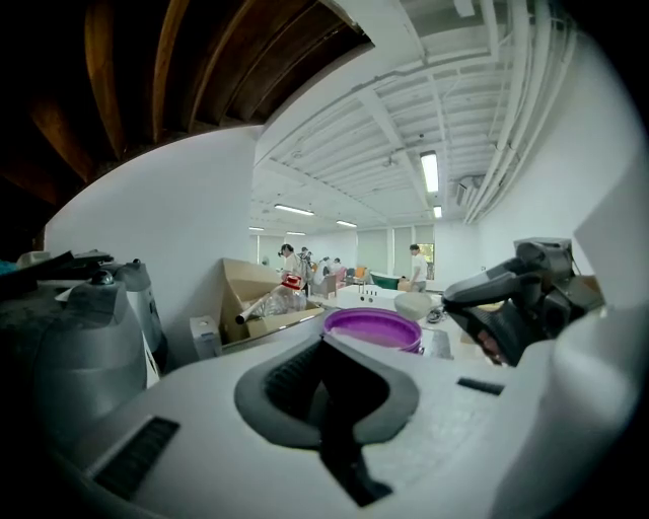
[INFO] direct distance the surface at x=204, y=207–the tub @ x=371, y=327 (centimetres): 139.2
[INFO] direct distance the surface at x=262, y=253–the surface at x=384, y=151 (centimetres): 546.8
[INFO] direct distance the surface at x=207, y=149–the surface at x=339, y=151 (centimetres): 166.4
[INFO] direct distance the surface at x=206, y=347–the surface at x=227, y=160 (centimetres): 146.8
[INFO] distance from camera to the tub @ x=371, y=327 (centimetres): 29.8
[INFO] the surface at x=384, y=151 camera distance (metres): 1.790
